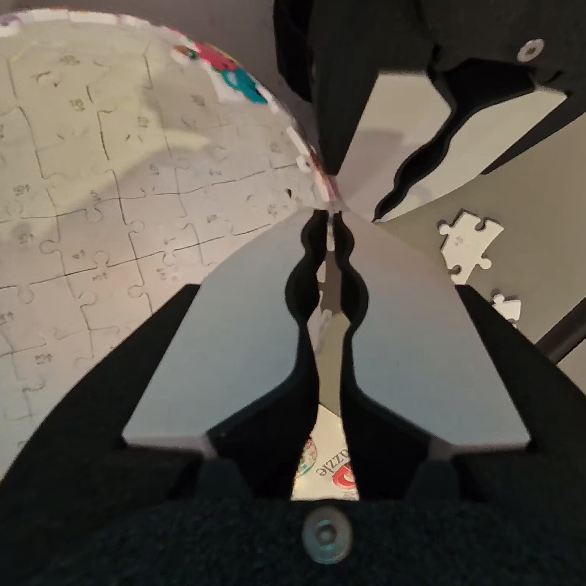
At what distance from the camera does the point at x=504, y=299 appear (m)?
~0.214 m
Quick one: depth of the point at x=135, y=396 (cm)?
~7.5 cm
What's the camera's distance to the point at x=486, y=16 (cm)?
~7.3 cm
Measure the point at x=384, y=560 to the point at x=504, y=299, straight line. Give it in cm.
~19.7 cm
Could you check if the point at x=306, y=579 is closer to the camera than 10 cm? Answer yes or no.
yes
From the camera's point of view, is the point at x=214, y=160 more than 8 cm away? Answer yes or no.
yes
